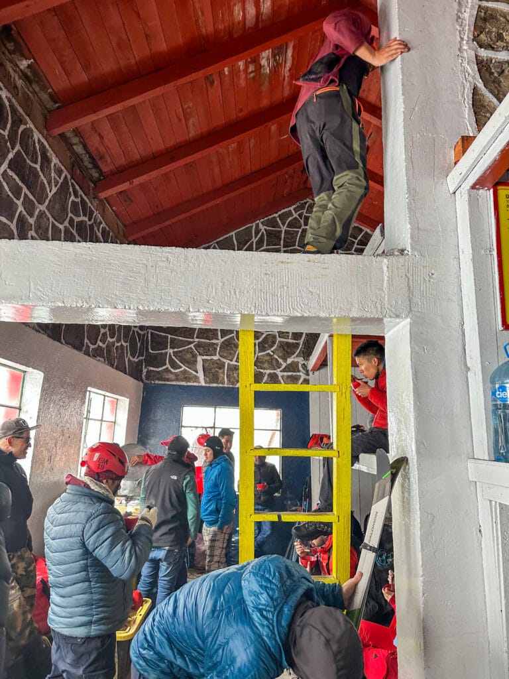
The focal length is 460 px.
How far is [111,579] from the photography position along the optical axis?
2.05 m

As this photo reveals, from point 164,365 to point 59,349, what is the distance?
2.65m

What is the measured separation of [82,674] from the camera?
6.64 feet

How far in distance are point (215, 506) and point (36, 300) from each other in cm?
309

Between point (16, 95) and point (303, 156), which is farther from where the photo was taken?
point (16, 95)

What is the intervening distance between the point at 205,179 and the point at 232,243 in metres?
1.60

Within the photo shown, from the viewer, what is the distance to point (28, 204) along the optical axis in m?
3.39

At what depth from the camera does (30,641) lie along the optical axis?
266cm

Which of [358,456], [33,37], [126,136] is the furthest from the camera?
[126,136]

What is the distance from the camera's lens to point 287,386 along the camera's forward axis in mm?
1446

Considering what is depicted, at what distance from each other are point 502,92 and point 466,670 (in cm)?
157

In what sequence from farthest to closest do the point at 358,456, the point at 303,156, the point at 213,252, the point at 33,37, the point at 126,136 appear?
the point at 126,136 > the point at 33,37 > the point at 358,456 > the point at 303,156 > the point at 213,252

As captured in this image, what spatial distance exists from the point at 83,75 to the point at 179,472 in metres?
2.91

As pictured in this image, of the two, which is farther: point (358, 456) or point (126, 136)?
point (126, 136)

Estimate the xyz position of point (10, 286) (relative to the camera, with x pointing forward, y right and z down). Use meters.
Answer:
(1.24, -0.65, -0.14)

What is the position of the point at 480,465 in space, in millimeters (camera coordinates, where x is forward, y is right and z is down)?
(1121, 545, 304)

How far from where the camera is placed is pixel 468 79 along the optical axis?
4.58 feet

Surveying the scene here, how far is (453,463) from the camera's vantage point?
1.18 m

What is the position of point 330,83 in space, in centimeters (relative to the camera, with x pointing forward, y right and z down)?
(166, 27, -91)

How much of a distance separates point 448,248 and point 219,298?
0.65 m

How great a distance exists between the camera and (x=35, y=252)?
4.12 ft

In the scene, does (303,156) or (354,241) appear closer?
(303,156)

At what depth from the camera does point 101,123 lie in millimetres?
3799
